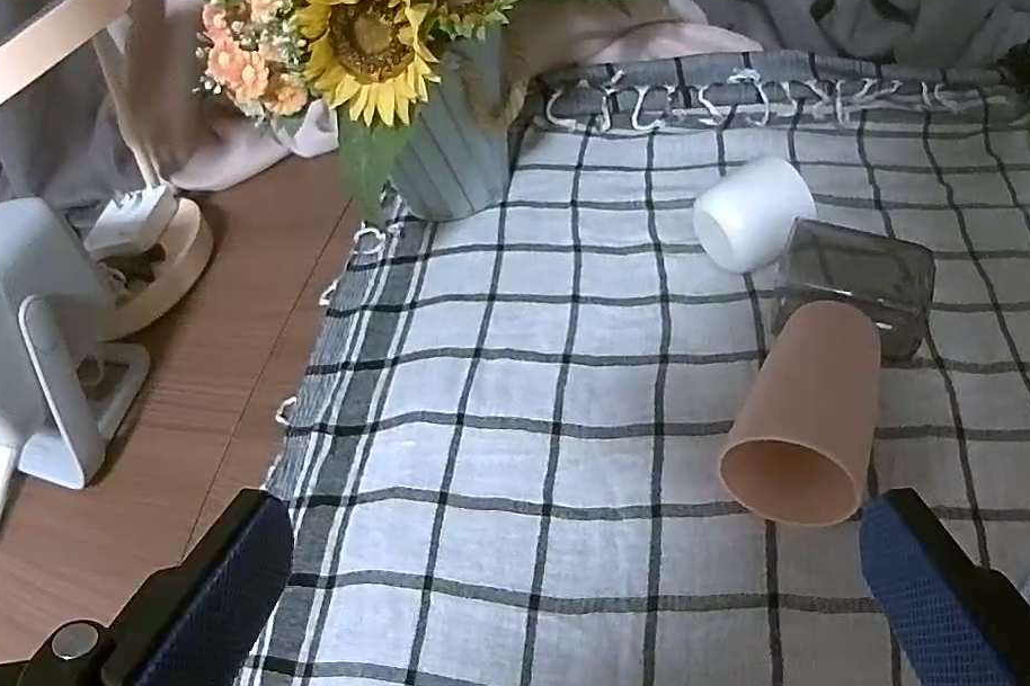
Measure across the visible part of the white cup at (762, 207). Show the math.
True size ≈ 8.2 cm
Edge pixels: (705, 251), (802, 179)
Size in the image = sqrt((802 - 705)^2 + (251 - 179)^2) = 121 px
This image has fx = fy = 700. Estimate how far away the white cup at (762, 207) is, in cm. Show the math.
Distance = focal length * true size / size in the image = 700 * 8.2 / 121 = 47.4 cm
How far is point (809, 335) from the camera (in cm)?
35.0
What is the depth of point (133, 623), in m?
0.068
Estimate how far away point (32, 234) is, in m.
0.367
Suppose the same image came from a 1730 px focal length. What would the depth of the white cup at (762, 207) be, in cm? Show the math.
Distance = focal length * true size / size in the image = 1730 * 8.2 / 121 = 117.2 cm
